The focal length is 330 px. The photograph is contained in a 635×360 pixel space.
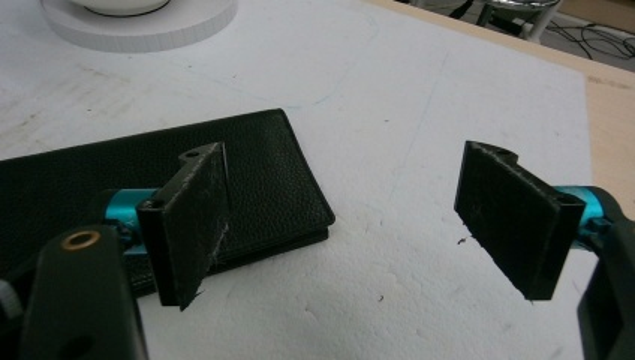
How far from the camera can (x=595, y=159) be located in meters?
0.230

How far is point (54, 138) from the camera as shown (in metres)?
0.203

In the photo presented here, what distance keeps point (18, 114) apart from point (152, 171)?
0.395ft

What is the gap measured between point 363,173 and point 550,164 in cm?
13.4

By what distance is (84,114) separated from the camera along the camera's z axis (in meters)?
0.218

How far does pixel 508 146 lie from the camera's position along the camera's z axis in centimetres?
23.2

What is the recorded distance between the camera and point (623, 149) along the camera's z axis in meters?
0.239

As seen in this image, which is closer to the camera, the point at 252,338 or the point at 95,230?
the point at 95,230

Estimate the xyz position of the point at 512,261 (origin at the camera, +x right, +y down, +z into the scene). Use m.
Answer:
(0.051, 0.021, 0.084)

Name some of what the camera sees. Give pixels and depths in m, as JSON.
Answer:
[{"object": "wallet", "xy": [150, 180], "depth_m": 0.171}]

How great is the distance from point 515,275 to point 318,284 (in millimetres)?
97

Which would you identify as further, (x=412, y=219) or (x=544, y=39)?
(x=544, y=39)

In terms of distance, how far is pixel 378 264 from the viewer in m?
0.169

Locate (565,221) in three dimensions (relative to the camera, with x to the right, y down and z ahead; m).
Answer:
(0.054, 0.009, 0.071)

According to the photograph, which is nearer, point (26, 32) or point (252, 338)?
point (252, 338)

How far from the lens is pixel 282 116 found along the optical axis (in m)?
0.209

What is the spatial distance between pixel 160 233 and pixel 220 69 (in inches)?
8.63

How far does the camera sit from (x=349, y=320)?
152mm
